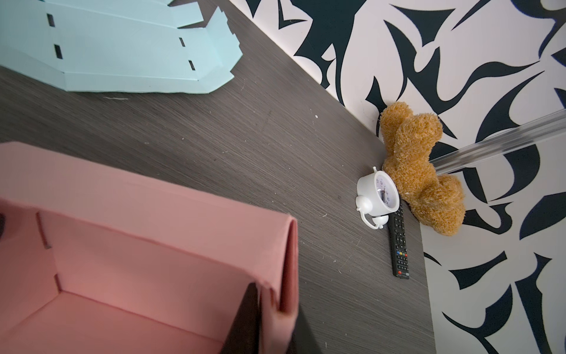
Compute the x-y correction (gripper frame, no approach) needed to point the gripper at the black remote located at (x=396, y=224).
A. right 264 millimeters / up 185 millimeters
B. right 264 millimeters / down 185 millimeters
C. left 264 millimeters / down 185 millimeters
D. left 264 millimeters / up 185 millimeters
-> B. right 264 millimeters / down 185 millimeters
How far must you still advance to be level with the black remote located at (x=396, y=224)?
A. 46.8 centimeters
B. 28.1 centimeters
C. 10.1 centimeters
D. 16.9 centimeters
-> B. 28.1 centimeters
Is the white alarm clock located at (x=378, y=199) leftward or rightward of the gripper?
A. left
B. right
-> B. right
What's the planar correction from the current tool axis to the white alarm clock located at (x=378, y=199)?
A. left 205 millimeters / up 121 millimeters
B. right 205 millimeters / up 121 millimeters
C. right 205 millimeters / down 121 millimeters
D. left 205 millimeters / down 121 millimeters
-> C. right 205 millimeters / down 121 millimeters
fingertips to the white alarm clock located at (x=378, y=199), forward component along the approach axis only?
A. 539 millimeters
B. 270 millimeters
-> B. 270 millimeters
